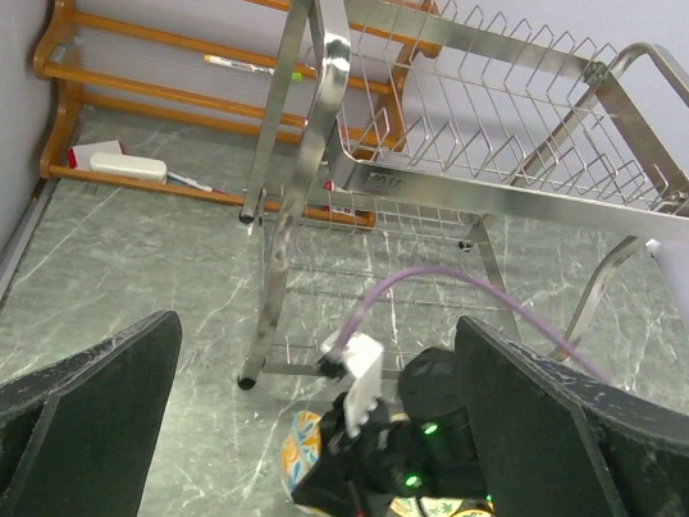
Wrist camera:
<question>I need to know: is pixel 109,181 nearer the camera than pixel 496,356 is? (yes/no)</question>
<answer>No.</answer>
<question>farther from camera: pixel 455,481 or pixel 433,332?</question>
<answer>Pixel 433,332.</answer>
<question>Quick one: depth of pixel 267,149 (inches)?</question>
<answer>25.5 in.</answer>
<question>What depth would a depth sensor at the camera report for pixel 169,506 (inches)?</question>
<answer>20.2 in.</answer>
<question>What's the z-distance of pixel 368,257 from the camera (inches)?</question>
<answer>31.6 in.</answer>
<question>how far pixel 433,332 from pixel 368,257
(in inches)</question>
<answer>6.0 in.</answer>
